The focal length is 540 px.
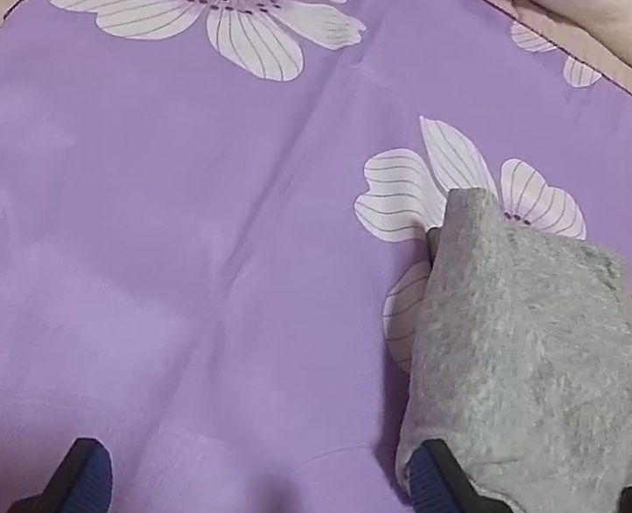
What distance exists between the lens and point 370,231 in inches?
10.65

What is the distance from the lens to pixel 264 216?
0.24 metres

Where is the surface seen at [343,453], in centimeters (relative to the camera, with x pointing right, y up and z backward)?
(1.1, -7.3, -19.1)

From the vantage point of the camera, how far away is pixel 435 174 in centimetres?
33.2

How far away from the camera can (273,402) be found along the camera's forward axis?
0.19 meters

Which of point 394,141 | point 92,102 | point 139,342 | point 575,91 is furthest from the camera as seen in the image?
point 575,91

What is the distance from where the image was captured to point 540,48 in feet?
1.84

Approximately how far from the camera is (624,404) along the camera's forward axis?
26.3cm

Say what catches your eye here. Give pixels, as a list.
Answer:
- sweater (518, 336)

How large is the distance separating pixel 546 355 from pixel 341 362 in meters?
0.12

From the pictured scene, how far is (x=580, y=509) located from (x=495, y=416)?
9.0 cm

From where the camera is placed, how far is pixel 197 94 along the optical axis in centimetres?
27.7

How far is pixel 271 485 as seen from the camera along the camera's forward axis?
0.559ft

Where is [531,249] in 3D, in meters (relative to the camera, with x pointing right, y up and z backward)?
(0.139, 0.007, -0.327)

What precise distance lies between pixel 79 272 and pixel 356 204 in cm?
14.7

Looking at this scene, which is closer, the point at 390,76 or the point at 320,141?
the point at 320,141

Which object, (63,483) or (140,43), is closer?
(63,483)

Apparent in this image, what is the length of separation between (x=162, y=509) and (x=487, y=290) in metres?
0.14
